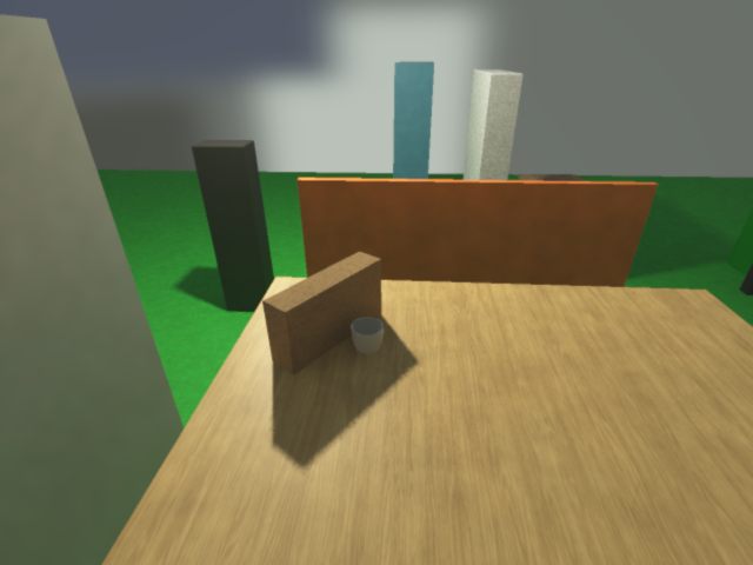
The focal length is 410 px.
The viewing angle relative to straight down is 61°.
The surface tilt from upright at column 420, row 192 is 0°.
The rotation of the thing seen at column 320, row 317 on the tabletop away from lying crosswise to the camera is 51°.
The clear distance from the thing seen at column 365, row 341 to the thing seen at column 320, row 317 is 1.5 centimeters.
